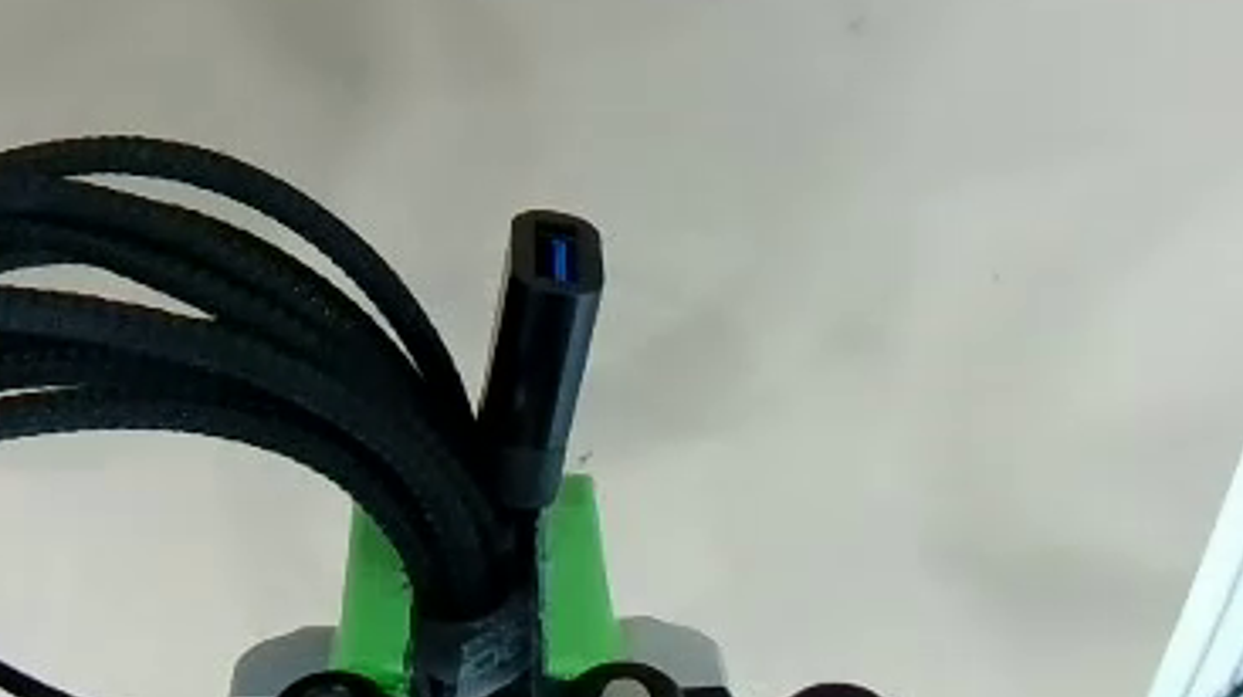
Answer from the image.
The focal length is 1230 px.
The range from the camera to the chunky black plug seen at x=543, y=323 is 12.5 cm.
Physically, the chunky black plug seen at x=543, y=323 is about 3.4 cm in length.
